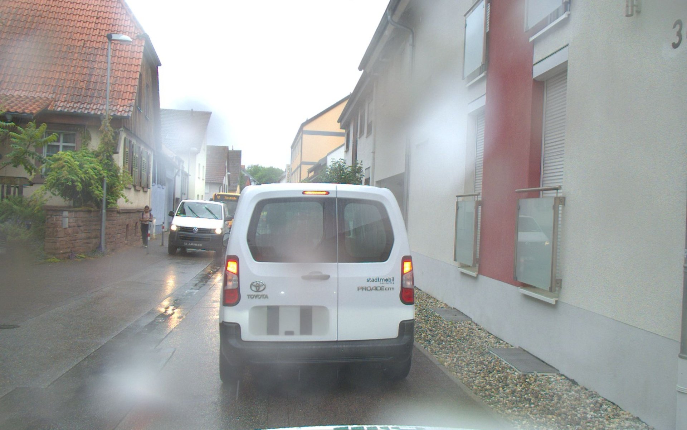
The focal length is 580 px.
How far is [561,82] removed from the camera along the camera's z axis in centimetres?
665

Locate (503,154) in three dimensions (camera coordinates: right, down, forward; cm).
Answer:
(211, -74, 788)

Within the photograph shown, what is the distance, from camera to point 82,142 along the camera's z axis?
18.6 metres

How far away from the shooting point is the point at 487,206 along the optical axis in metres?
8.45

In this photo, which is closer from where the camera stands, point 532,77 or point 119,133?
point 532,77

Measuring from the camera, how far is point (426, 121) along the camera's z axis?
43.5 ft

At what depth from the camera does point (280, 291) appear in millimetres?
4857

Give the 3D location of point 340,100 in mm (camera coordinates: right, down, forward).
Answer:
(-811, -9988, 54649)

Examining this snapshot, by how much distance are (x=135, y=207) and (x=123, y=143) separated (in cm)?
371

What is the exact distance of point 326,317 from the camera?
4895mm

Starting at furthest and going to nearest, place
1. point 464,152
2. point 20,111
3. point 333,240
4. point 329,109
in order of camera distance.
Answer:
point 329,109
point 20,111
point 464,152
point 333,240

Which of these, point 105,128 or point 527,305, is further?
point 105,128

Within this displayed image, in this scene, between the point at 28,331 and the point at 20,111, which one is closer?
the point at 28,331

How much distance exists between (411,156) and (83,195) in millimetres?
9897

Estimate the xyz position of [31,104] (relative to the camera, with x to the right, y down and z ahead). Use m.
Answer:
(-9.72, -3.13, 17.69)

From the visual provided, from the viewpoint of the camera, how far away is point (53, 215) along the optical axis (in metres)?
15.2

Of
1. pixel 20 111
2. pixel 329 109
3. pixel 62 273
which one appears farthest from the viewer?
pixel 329 109

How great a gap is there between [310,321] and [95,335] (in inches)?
144

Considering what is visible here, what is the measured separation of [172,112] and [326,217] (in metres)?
57.3

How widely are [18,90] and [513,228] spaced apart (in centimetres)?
1736

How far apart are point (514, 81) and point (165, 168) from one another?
104ft

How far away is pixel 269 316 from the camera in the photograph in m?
4.82

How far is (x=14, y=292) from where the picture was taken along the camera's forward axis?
32.6 feet
